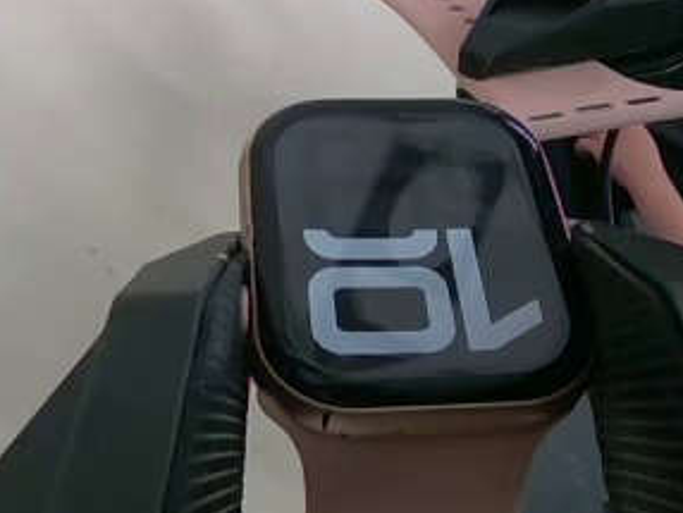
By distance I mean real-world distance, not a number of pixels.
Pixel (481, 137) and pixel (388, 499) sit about 42 mm from each other.
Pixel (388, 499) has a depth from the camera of 97 mm.
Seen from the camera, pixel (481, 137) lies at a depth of 110 mm.
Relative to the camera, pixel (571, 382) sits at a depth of 93 mm.
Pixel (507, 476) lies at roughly 98 mm from the camera.
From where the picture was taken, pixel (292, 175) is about 104 mm away.
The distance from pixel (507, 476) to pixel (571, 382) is 13 mm.
